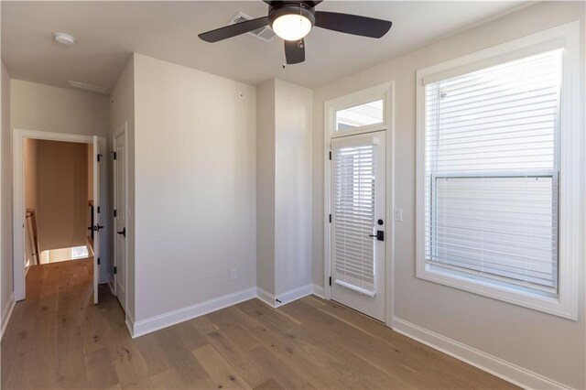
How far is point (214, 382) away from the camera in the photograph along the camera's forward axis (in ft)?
6.86

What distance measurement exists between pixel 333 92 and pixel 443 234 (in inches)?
81.9

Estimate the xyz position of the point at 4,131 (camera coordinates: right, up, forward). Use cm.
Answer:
(-314, 69, 303)

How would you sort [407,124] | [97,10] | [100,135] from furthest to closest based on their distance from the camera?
[100,135] → [407,124] → [97,10]

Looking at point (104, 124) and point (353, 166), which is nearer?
point (353, 166)

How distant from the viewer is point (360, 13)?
2.06m

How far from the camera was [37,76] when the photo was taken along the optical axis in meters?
3.26

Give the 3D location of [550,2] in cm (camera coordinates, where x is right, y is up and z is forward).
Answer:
(177, 132, 191)

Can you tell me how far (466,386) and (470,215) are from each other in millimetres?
1287

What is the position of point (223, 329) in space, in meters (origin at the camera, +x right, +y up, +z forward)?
(-0.71, -1.38, 2.86)

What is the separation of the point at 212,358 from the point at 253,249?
58.0 inches

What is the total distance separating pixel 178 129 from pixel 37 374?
92.7 inches

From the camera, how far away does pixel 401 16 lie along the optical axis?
2.12 meters

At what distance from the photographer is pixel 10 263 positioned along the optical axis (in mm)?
3270

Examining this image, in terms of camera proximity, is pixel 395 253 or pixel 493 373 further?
pixel 395 253

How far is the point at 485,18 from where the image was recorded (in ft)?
7.04

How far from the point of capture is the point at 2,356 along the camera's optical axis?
2.32 meters

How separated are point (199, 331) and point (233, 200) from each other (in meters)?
1.48

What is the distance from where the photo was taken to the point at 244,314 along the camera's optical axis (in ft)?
10.5

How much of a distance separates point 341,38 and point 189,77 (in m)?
1.67

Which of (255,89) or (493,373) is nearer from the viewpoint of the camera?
(493,373)

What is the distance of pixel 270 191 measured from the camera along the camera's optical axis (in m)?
3.44

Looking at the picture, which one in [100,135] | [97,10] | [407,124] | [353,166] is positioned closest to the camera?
[97,10]
